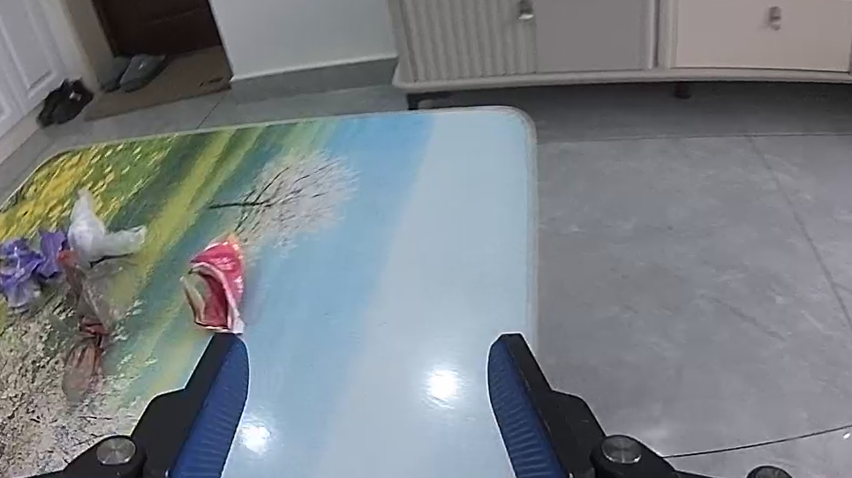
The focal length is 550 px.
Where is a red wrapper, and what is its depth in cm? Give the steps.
Pixel: (212, 285)
Edge pixels: (183, 286), (243, 286)
Size in pixels = 243 - 183 = 60 px
Actual size ≈ 3.8 cm
Distance from the camera = focal length × actual size / size in pixels = 550 × 3.8 / 60 = 34.8 cm
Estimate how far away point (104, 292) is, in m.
0.38
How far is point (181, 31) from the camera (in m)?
2.32
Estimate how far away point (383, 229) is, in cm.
37.1
